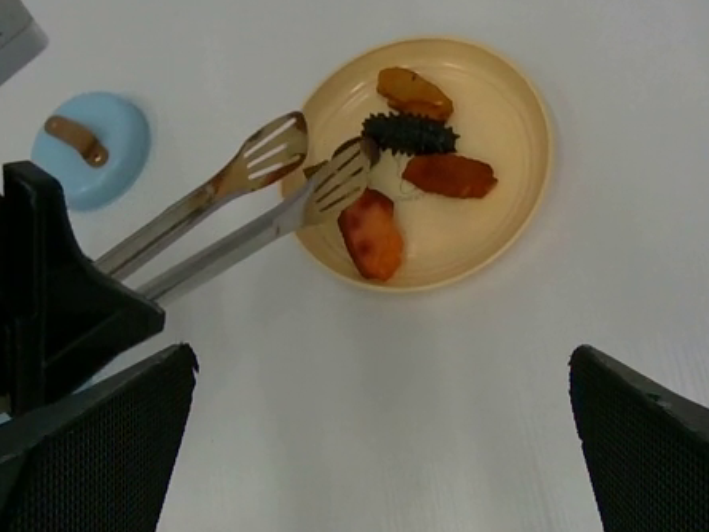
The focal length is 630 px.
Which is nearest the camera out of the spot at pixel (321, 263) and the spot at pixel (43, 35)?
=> the spot at pixel (43, 35)
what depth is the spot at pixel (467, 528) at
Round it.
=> 38 centimetres
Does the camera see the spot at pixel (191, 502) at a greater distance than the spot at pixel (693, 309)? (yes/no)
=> yes
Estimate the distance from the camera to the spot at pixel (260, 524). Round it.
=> 43 centimetres
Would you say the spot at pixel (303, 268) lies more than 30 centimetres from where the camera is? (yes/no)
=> yes
